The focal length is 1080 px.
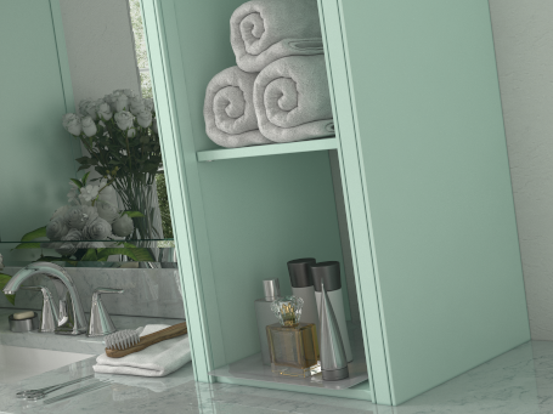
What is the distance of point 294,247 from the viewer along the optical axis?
7.56ft

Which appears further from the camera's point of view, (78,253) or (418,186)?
(78,253)

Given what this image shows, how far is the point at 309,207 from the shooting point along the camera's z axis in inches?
92.2

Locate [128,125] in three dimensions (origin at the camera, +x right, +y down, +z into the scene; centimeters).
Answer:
(-39, -22, 285)

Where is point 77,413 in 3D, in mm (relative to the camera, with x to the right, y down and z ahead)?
(-377, 390, 2033)

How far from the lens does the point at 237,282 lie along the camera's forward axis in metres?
2.18

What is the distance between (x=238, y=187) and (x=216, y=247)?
136 millimetres

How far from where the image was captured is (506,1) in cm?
204

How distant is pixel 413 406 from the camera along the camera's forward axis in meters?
1.80

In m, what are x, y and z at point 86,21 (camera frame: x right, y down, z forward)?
(-0.52, -0.51, 2.90)

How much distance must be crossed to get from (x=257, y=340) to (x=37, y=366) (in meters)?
0.94

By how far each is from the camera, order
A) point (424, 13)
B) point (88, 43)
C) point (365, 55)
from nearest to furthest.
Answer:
point (365, 55)
point (424, 13)
point (88, 43)

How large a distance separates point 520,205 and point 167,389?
0.77m

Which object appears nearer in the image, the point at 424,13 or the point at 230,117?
the point at 424,13

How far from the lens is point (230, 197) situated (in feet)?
7.13

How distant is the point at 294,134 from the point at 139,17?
982 mm

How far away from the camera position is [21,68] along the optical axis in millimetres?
3143

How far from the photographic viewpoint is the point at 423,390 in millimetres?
1867

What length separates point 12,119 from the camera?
10.6ft

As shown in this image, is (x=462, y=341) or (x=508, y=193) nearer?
(x=462, y=341)

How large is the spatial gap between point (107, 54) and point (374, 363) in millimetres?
1380

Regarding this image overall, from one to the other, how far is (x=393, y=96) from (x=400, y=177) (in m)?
0.14

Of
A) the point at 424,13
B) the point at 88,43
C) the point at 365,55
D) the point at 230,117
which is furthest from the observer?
the point at 88,43
